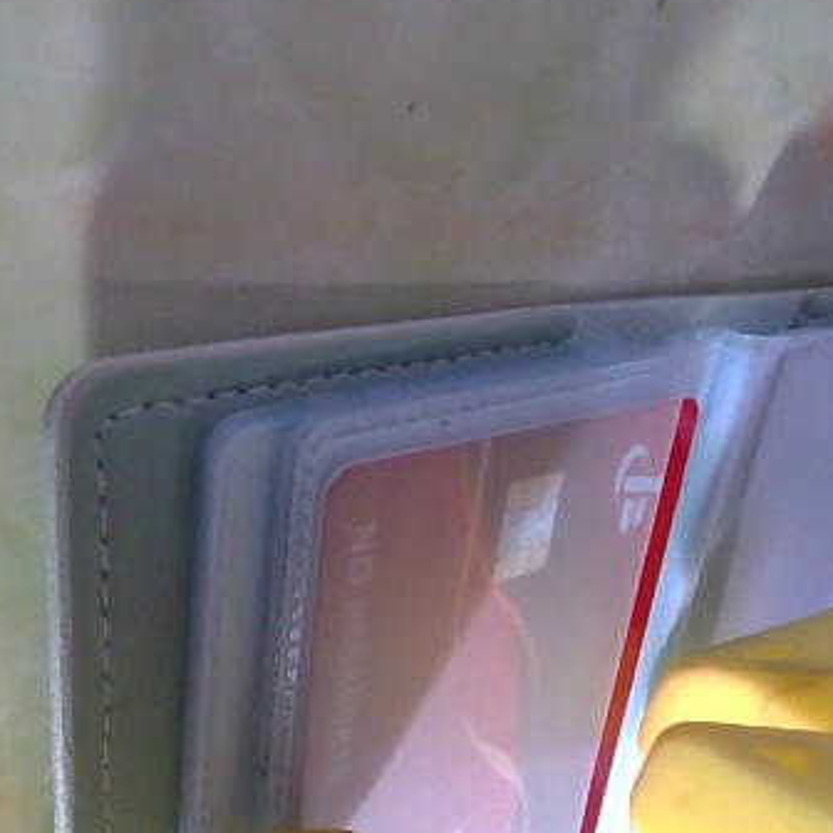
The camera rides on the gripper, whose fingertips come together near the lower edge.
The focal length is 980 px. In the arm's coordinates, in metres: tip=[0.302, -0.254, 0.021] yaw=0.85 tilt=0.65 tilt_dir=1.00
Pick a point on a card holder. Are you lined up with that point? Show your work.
Card holder: at (125, 568)
Spot straight below the gripper: (303, 821)
Error right in the image ~ -0.014 m
Error up in the image ~ 0.030 m
Image right, in the arm's axes = (cos(yaw), sin(yaw)) = (cos(0.85), sin(0.85)) = (0.660, 0.751)
Image up, in the arm's axes = (-sin(yaw), cos(yaw)) = (-0.751, 0.660)
Move = error right * image right + error up * image up = -0.014 * (0.660, 0.751) + 0.030 * (-0.751, 0.660) = (-0.032, 0.009) m
New position = tip + move = (0.302, -0.254) + (-0.032, 0.009) = (0.270, -0.245) m
Distance to move = sqrt((-0.032)**2 + 0.009**2) = 0.033 m
Lined up (within 0.02 m)? 0.033 >= 0.02, so no
